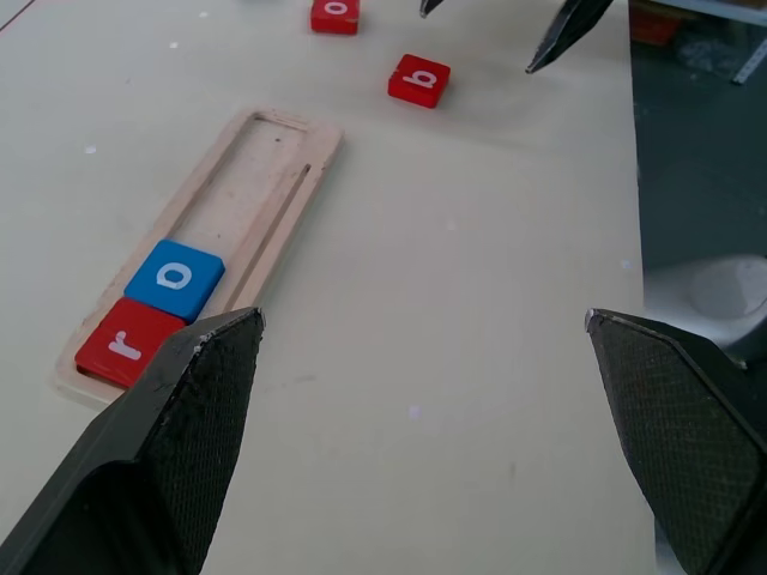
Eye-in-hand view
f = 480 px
Any idea how wide the block @ <176, 278> is?
Answer: ~3.1 cm.
Need depth of the wooden tray from the camera.
Answer: ~22.3 cm.
How far away from the viewer does the block @ <176, 278> sit?
Answer: ~19.2 cm.
Could you tell me how far apart the block @ <176, 278> and the wooden tray @ <235, 210> really are?
Answer: ~4.7 cm.
